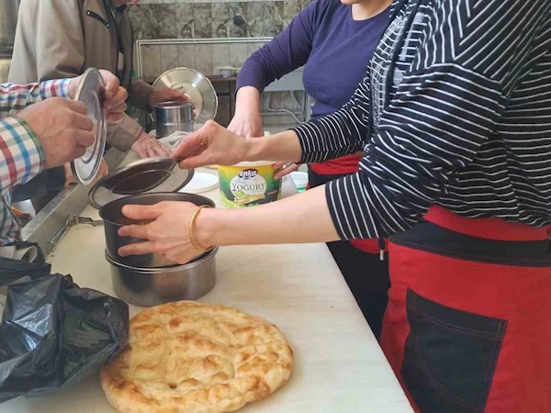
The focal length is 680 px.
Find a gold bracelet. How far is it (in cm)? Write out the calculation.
Location: (191, 228)
Endpoints: (196, 208), (196, 250)
Apparent size = 250 − 208 = 42 px
True size ≈ 6.7 cm
Depth = focal length × true size / apparent size = 680 × 6.7 / 42 = 108.5 cm
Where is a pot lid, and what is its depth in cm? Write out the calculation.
Location: (99, 120)
Endpoints: (90, 183), (94, 68)
Apparent size = √((94 − 90)² + (183 − 68)²) = 115 px
True size ≈ 21.2 cm
Depth = focal length × true size / apparent size = 680 × 21.2 / 115 = 125.4 cm
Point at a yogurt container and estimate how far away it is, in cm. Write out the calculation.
Location: (248, 184)
Endpoints: (219, 186), (280, 182)
Apparent size = √((280 − 219)² + (186 − 182)²) = 61 px
True size ≈ 13.4 cm
Depth = focal length × true size / apparent size = 680 × 13.4 / 61 = 149.4 cm
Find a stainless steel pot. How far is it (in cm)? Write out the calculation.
Location: (121, 221)
Endpoints: (106, 249), (195, 194)
Apparent size = √((195 − 106)² + (249 − 194)²) = 105 px
True size ≈ 18.1 cm
Depth = focal length × true size / apparent size = 680 × 18.1 / 105 = 117.2 cm
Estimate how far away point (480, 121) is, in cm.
88.6
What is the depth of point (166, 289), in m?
1.188
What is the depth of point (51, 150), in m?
1.016
